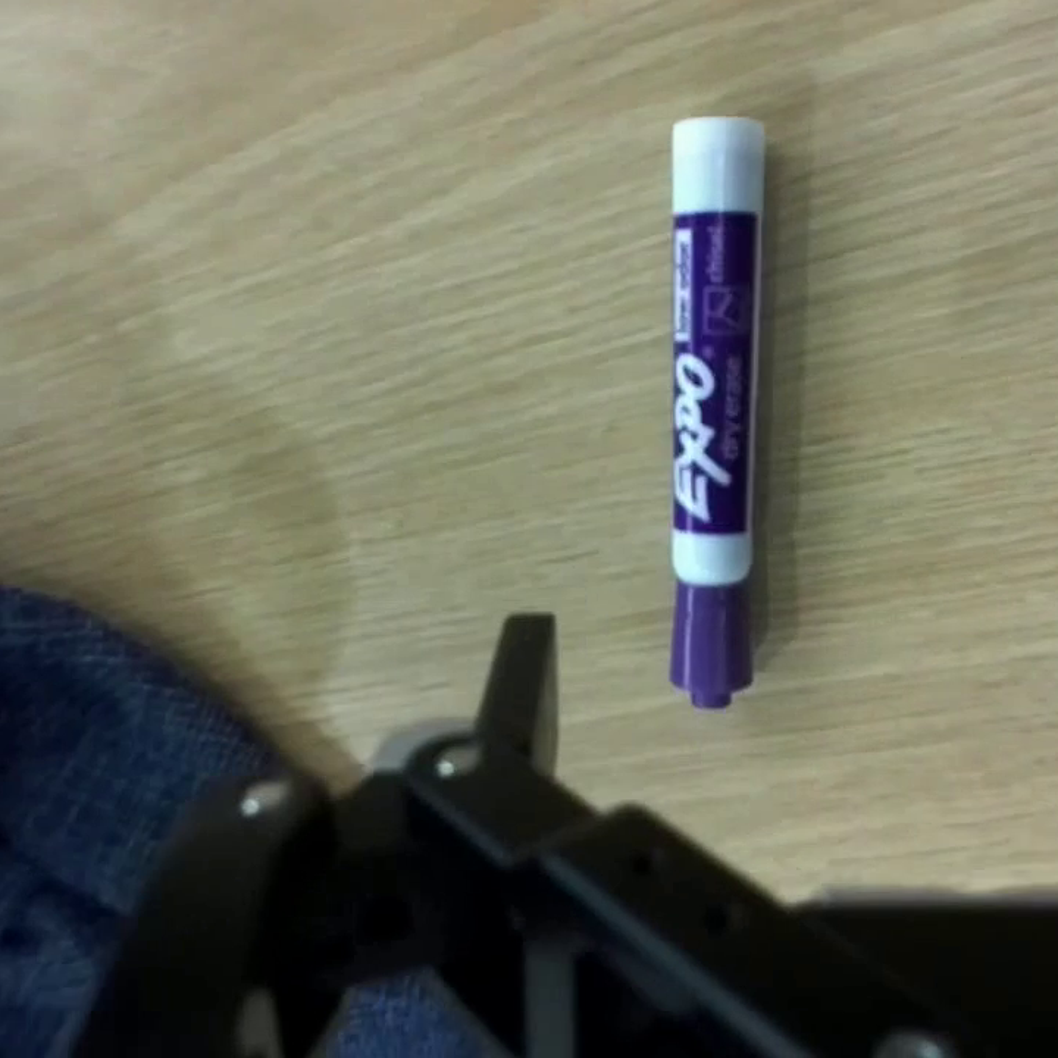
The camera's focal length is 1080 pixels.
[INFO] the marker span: 119 millimetres
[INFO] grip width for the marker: 16 millimetres
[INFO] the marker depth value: 206 millimetres
